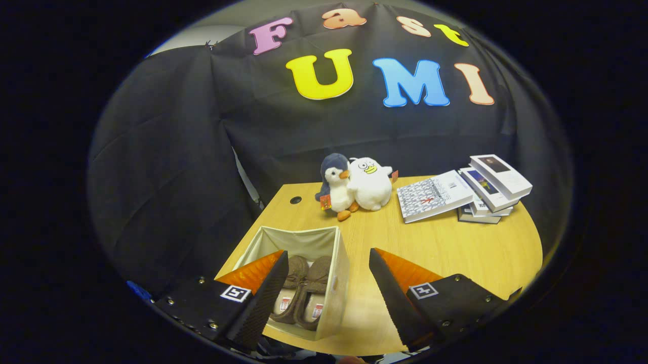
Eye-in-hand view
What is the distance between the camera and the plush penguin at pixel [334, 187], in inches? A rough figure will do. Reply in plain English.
Looking through the camera, the plush penguin at pixel [334, 187] is about 21 in away.
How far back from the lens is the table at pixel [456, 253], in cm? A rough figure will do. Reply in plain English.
The table at pixel [456, 253] has a depth from the camera of 33 cm.
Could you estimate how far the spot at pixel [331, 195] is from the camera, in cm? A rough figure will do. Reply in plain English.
Along the camera's viewing axis, the spot at pixel [331, 195] is 55 cm out.
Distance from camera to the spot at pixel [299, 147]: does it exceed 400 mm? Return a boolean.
true
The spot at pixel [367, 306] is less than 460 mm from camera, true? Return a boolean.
true
